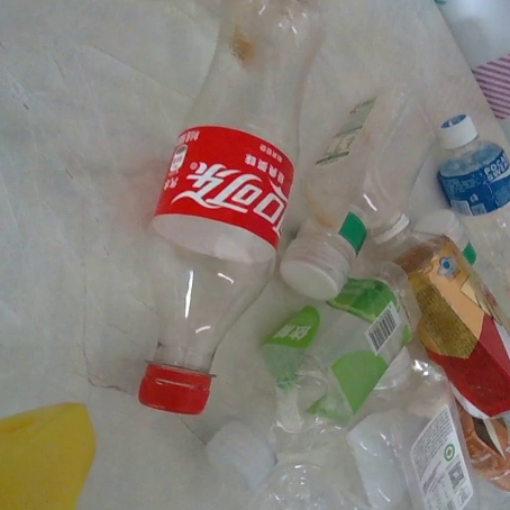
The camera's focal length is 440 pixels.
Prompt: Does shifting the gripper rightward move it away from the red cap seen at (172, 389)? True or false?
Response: true

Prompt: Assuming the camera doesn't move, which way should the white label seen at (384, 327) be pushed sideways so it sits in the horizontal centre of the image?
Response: left

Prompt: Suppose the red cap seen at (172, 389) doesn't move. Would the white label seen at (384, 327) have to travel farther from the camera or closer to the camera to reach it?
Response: closer

